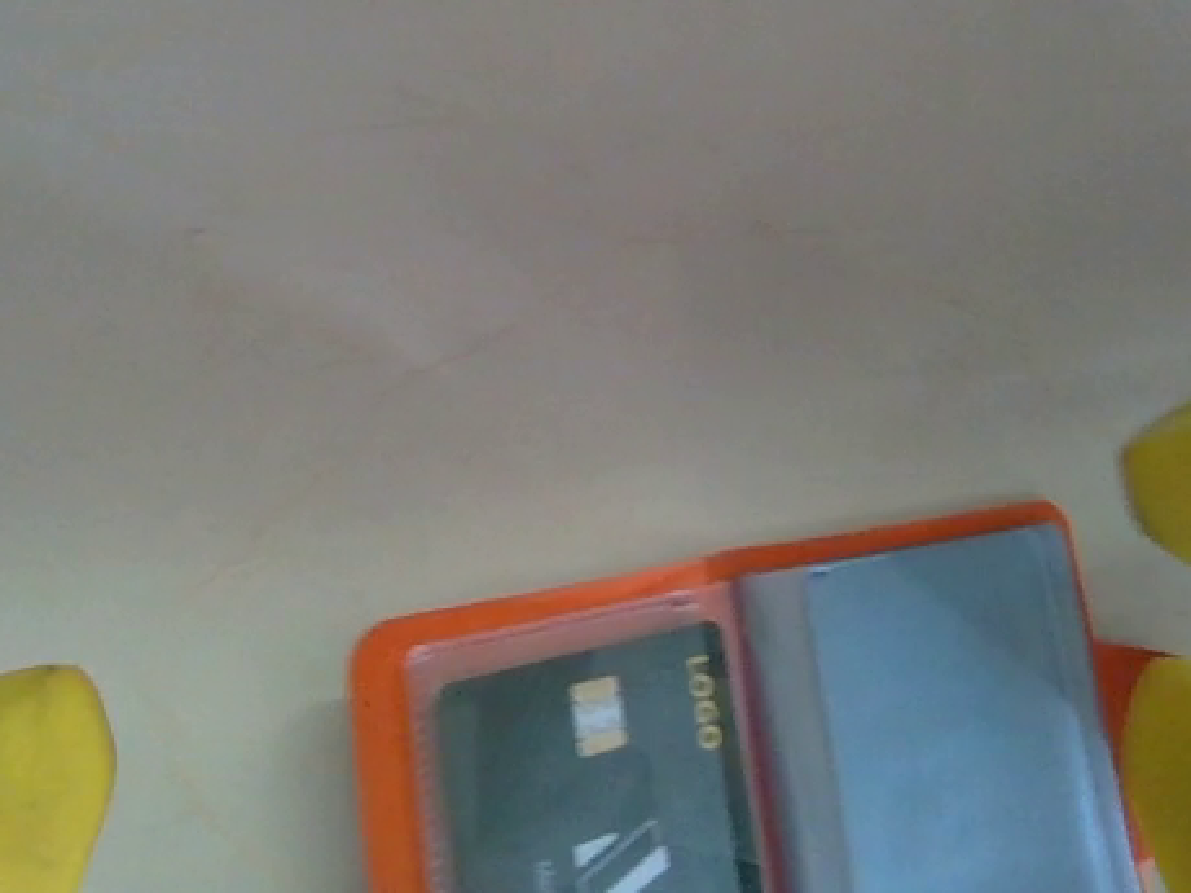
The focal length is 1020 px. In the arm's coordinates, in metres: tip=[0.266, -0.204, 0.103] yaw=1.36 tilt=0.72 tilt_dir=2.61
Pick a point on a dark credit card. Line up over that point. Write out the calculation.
Dark credit card: pixel (591, 777)
Spot straight below the gripper: (493, 659)
Offset right in the picture: about 0.015 m
Offset up in the picture: about -0.017 m
Picture right, in the arm's axes = (cos(yaw), sin(yaw)) = (cos(1.36), sin(1.36)) = (0.209, 0.978)
Picture up, in the arm's axes = (-sin(yaw), cos(yaw)) = (-0.978, 0.209)
Move = offset right * picture right + offset up * picture up = 0.015 * (0.209, 0.978) + (-0.017) * (-0.978, 0.209) = (0.020, 0.011) m
New position = tip + move = (0.266, -0.204) + (0.020, 0.011) = (0.286, -0.193) m
Distance to move = sqrt(0.020^2 + 0.011^2) = 0.023 m
Lined up before the move (within 0.02 m)? 0.023 >= 0.02, so no
